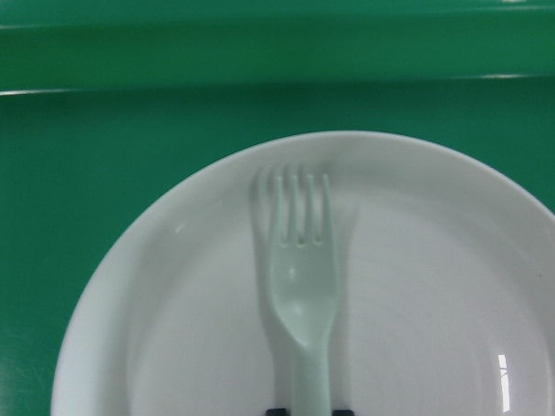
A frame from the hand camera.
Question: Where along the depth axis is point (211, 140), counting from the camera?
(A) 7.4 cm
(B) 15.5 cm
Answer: B

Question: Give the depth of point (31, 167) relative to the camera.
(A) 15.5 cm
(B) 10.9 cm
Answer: A

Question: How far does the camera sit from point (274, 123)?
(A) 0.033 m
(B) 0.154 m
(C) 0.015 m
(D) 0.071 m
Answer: B

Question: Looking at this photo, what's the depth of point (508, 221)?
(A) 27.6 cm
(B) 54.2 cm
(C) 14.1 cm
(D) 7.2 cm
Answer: C

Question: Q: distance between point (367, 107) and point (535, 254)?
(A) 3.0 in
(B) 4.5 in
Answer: A

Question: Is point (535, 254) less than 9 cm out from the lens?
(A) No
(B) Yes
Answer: A

